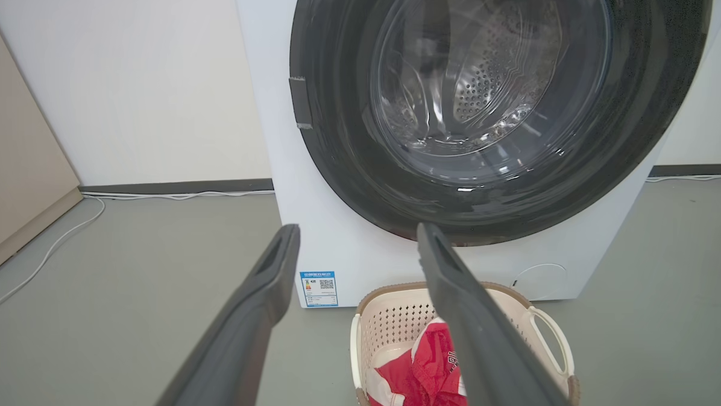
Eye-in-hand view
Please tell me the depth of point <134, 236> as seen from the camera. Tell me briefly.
Approximately 98.8 centimeters.
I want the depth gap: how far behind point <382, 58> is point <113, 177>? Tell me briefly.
Approximately 80.0 centimeters.
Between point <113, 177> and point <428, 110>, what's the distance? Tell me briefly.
The distance is about 135.8 centimeters.
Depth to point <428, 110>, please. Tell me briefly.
I'd estimate 45.9 centimeters.
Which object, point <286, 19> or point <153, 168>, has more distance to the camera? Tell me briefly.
It would be point <153, 168>.
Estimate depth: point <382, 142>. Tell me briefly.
The camera is 45.4 centimeters from point <382, 142>.
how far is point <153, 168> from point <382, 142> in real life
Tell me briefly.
I get 115.0 centimeters.
